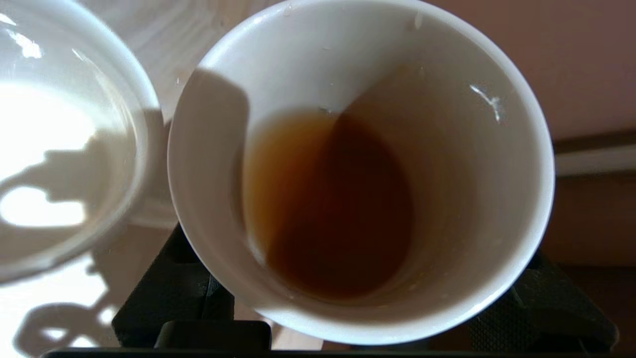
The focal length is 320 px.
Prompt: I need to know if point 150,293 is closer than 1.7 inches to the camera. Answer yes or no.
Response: No.

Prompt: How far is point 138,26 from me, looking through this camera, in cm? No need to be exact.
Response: Depth: 21 centimeters.

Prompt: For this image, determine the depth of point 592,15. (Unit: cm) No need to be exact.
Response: Depth: 29 centimeters.

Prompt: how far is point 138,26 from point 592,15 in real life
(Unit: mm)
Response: They're about 387 millimeters apart.

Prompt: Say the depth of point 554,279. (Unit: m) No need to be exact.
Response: About 0.07 meters.

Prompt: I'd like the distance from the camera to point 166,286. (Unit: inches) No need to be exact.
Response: It's roughly 3 inches from the lens.

